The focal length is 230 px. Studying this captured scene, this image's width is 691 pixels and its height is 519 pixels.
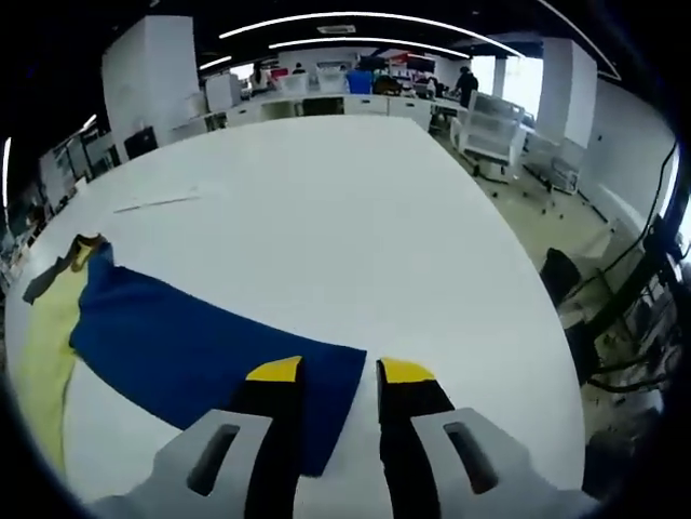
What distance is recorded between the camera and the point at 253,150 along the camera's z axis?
460mm

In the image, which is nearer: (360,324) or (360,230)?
(360,324)

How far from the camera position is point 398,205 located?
0.262 m

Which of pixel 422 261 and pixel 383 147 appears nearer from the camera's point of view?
pixel 422 261

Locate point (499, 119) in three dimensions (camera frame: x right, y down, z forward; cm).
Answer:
(121.9, -108.3, 119.6)

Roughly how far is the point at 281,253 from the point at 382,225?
0.107 m

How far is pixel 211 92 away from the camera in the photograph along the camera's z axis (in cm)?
158.4

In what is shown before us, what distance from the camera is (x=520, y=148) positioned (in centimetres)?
138.3

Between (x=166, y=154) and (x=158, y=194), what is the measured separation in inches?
19.13

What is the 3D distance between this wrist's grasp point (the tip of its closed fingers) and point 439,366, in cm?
5.5

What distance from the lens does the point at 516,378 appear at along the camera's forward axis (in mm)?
110

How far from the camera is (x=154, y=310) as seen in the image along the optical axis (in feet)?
0.511

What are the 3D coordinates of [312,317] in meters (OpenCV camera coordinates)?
(-0.021, 0.041, 0.161)

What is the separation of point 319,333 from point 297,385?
0.231 ft

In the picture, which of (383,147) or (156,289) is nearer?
(156,289)

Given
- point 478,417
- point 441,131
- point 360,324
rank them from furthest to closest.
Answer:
1. point 441,131
2. point 360,324
3. point 478,417

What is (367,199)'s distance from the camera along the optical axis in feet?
0.898

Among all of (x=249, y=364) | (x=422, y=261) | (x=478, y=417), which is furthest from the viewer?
(x=422, y=261)

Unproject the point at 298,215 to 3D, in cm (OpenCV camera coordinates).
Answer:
(-4.8, -5.0, 25.3)

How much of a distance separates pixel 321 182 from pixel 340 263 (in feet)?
0.540

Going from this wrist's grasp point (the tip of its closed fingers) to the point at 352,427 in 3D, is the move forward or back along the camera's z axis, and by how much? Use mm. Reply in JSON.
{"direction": "back", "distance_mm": 23}

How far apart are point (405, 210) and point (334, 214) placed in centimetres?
8.3

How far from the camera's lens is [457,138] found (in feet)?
5.031

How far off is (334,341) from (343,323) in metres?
0.015

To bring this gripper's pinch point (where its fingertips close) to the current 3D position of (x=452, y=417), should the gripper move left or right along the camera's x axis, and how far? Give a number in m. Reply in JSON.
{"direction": "right", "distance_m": 0.026}

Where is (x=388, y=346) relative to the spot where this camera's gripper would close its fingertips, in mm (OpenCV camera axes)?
(20, 2, 15)

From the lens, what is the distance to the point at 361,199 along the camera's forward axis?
0.274 meters
